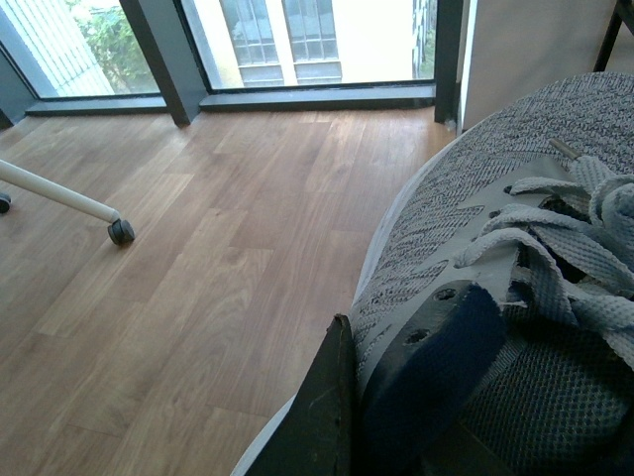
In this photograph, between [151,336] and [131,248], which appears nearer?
[151,336]

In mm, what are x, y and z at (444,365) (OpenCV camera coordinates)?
(20, 19, 62)

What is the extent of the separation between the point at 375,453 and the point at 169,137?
1.45 metres

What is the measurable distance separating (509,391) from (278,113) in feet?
4.36

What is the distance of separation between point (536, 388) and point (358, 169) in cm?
92.3

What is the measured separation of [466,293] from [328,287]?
671 millimetres

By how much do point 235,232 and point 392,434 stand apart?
864mm

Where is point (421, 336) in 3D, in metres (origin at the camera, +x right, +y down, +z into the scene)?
(0.018, 0.016, 0.069)

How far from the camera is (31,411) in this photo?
67.7cm

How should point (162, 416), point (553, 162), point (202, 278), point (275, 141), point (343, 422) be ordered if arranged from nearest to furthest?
1. point (343, 422)
2. point (553, 162)
3. point (162, 416)
4. point (202, 278)
5. point (275, 141)

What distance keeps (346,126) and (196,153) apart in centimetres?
47.1

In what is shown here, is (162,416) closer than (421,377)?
No

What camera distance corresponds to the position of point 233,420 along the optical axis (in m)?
0.59

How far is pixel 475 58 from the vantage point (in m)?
0.79

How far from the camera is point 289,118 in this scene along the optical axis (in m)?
1.27

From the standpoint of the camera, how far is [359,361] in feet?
0.28

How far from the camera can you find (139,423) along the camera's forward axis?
24.56 inches

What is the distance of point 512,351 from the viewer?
0.09 meters

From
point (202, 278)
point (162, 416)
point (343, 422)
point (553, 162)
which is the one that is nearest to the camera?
point (343, 422)

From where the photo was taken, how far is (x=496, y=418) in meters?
0.09

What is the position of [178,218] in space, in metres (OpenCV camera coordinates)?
(-0.345, -0.062, 0.988)

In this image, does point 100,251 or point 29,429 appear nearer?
point 29,429

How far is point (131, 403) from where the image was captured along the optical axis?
653 millimetres
